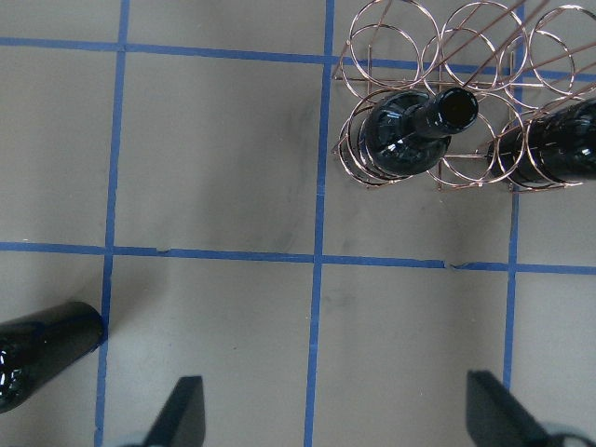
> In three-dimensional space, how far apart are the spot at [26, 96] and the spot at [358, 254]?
0.428m
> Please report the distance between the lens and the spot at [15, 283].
0.495m
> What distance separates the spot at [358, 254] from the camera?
0.514m
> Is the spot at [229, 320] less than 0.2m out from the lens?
no
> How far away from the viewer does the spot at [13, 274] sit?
0.495m
